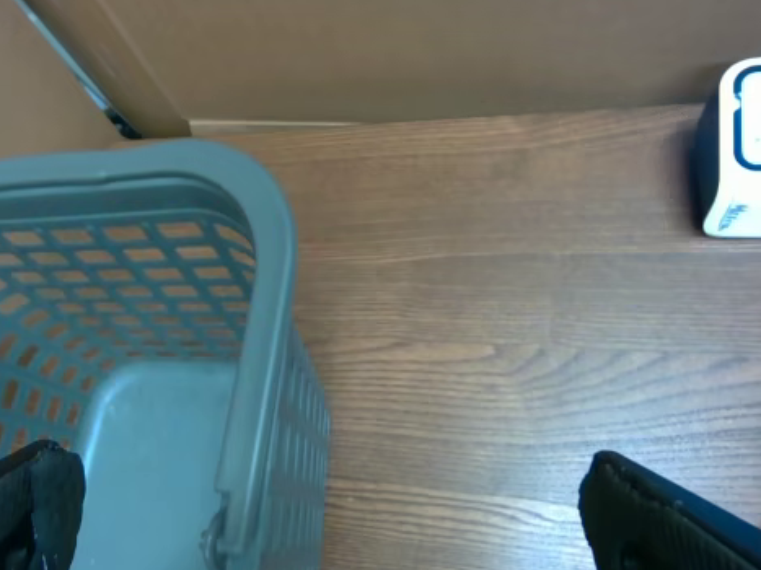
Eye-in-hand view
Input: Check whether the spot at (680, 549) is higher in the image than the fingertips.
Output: no
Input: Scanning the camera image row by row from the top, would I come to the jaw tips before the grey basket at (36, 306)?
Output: no
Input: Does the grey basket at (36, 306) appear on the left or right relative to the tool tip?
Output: left
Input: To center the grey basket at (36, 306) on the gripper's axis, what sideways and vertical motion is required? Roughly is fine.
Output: left 22 centimetres / down 12 centimetres
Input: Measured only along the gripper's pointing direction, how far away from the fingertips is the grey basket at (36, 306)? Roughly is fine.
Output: around 28 centimetres
